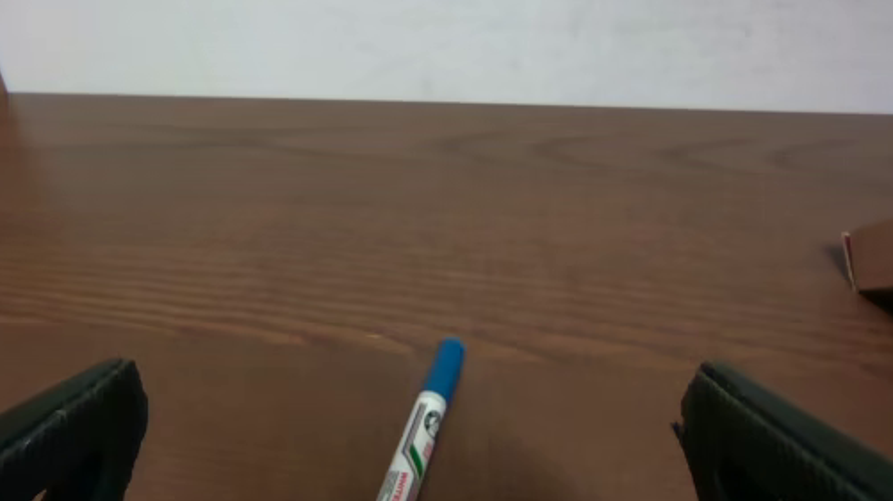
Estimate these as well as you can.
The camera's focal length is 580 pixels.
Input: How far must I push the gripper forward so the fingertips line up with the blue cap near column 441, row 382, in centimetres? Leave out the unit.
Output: 14
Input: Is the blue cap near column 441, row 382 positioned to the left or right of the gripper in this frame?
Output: right
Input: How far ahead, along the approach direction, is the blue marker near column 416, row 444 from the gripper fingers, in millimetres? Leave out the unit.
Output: 109
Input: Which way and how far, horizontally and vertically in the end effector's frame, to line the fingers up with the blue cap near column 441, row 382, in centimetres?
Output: right by 2, down by 14
